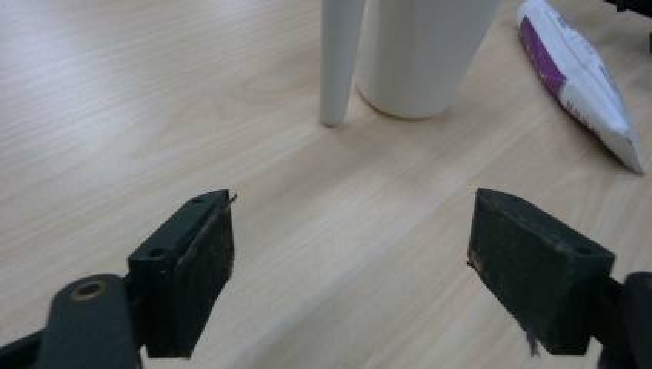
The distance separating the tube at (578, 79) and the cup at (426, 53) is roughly 13.7 cm.
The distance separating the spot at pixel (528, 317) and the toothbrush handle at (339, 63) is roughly 14.7 cm.
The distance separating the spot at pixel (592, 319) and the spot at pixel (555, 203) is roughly 15.8 cm.
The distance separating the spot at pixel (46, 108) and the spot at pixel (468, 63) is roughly 26.4 cm.
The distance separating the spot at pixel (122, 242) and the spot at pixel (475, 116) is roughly 23.6 cm.
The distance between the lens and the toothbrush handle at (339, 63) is 18.0 cm.
